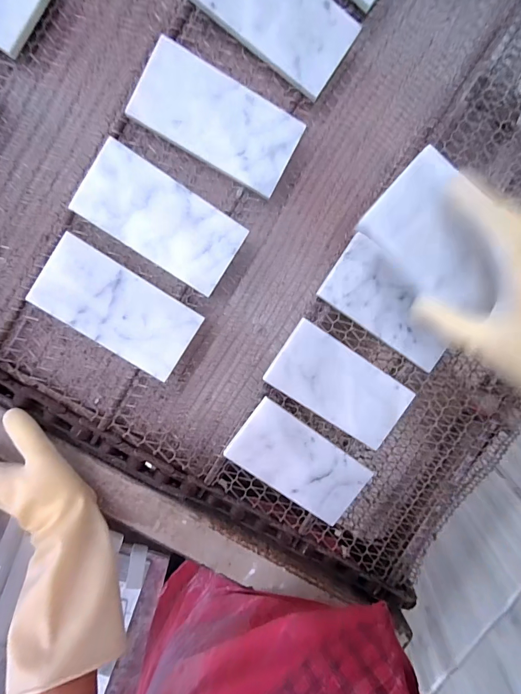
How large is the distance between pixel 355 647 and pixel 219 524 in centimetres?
20.3

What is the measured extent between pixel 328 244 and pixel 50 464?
358mm

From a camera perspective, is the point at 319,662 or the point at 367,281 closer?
the point at 319,662

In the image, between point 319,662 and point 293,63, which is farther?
point 293,63

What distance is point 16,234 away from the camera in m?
0.361

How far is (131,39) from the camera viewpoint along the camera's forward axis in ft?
1.141

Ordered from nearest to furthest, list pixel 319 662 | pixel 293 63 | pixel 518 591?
pixel 319 662
pixel 293 63
pixel 518 591

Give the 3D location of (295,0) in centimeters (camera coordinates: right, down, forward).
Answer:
(3.3, -32.7, 33.5)

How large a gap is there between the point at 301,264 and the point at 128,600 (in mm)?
989

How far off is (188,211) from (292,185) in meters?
0.116

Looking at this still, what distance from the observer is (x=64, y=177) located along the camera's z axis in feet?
1.161

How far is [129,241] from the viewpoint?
13.57 inches

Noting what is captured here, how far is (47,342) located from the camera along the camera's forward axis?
37.1 cm

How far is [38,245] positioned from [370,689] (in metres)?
0.449

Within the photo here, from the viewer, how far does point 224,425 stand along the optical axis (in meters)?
0.406

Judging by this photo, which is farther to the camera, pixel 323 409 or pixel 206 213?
pixel 323 409

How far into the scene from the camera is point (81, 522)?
0.326 metres

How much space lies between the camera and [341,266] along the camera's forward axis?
14.63 inches

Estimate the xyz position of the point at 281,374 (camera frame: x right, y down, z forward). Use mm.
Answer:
(23, 29, 378)

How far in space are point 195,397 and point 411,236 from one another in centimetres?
26.7

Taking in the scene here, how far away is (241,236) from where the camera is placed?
1.157ft

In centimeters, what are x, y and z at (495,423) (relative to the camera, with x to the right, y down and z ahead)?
(28.3, 9.2, 42.7)

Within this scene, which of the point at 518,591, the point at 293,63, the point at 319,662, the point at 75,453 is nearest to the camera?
the point at 319,662
